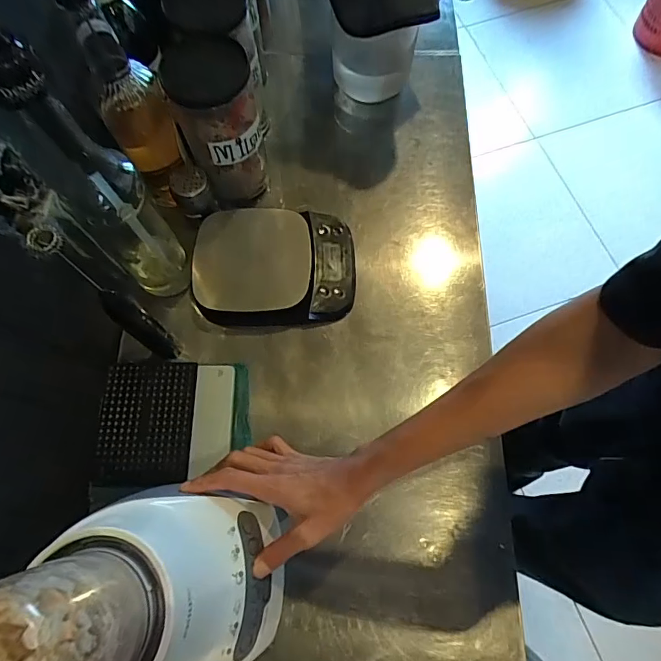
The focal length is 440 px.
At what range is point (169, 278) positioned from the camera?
0.551 metres

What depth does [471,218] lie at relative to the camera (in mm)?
604

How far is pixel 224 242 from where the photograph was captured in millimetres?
564

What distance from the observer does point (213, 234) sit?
562 mm

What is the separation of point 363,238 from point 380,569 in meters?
0.400

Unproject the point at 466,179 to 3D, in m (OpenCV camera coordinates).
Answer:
(0.192, -0.213, 0.620)

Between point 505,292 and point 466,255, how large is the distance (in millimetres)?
908

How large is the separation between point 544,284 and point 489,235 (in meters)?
0.244

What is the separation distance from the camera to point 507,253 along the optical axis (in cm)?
144.5

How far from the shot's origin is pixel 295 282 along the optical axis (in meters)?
0.555

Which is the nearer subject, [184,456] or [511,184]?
[184,456]

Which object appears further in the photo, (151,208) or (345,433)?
(345,433)

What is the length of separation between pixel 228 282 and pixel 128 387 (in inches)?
6.72

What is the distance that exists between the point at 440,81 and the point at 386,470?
601mm

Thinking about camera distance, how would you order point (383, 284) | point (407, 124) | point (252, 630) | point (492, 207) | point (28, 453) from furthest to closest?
point (492, 207) → point (407, 124) → point (383, 284) → point (28, 453) → point (252, 630)

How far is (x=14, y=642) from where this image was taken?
0.638ft

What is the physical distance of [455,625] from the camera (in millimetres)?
437

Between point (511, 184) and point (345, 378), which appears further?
point (511, 184)

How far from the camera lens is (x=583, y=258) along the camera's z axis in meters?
1.416

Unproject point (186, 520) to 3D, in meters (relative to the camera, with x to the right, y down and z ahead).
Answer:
(-0.120, 0.158, 0.364)

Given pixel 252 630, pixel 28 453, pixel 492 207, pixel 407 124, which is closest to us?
pixel 252 630

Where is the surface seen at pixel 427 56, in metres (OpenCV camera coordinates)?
(0.153, -0.432, 0.691)

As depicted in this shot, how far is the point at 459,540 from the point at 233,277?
401 mm
